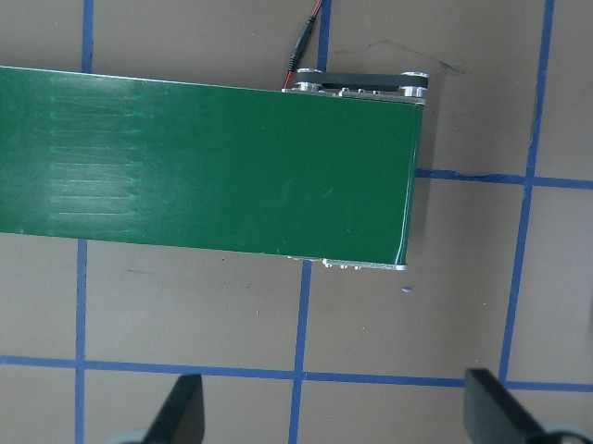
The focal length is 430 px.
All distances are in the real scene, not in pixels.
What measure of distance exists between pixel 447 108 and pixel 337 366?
31.2 cm

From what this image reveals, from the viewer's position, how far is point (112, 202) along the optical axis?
1.279 feet

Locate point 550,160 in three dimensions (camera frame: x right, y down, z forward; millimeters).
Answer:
(276, -67, 472)

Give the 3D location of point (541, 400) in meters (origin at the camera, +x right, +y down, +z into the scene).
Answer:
(0.287, 0.214, 0.507)

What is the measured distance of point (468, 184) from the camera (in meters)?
0.471

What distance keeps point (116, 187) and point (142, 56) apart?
149 mm

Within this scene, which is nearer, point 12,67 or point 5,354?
point 12,67

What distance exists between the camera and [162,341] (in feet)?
1.573

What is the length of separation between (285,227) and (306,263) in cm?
9.0

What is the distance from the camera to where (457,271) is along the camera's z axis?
483mm

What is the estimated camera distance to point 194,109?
0.383 metres

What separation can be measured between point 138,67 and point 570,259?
51.8cm

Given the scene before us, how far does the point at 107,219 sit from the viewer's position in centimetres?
39.2

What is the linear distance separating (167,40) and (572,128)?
444 millimetres

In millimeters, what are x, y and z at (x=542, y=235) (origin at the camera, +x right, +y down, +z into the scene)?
(273, 16, 482)

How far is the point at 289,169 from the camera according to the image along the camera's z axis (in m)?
0.392

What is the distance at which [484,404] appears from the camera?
0.424ft

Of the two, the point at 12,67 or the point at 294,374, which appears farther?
the point at 294,374

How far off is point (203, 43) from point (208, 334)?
12.33 inches

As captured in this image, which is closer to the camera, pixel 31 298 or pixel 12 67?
pixel 12 67

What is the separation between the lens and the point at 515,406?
11.9 cm
